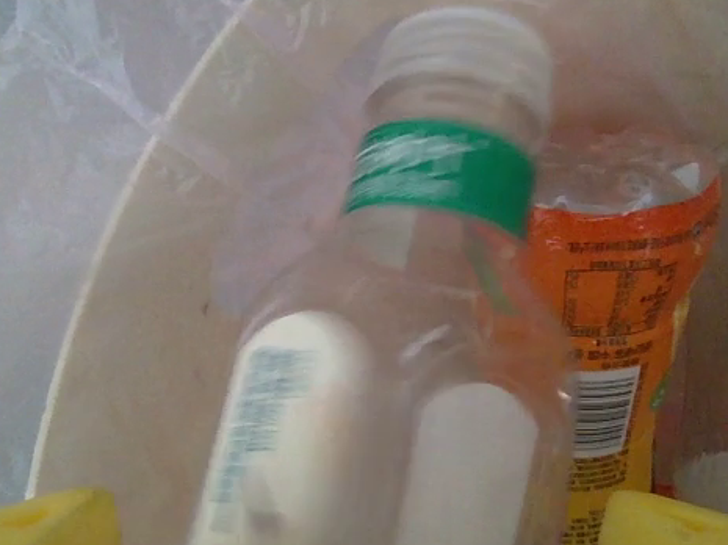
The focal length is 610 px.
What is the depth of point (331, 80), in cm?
13.3
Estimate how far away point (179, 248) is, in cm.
13.0
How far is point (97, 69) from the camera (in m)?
0.11
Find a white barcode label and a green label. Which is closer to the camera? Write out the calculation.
White barcode label: pixel (605, 403), depth ≈ 16.7 cm
Green label: pixel (448, 166), depth ≈ 11.6 cm
Depths: 11.6 < 16.7
Answer: green label
